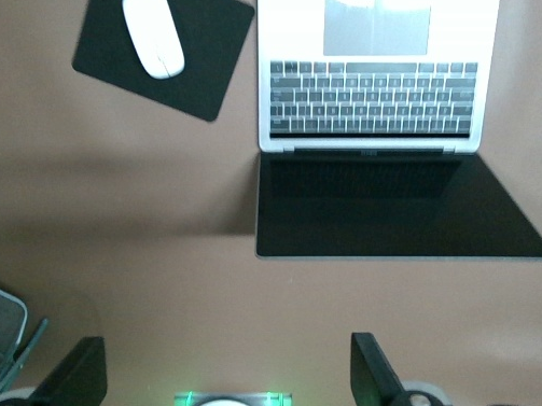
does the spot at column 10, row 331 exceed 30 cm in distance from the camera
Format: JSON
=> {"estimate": true}
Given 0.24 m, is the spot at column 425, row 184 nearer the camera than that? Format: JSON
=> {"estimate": false}
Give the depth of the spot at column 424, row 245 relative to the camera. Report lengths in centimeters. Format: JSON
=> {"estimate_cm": 42.9}
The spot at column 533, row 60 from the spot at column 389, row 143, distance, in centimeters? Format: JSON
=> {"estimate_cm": 21.2}
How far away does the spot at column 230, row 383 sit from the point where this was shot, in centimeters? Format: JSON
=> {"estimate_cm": 69.8}
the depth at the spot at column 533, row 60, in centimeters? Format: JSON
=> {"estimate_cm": 54.8}
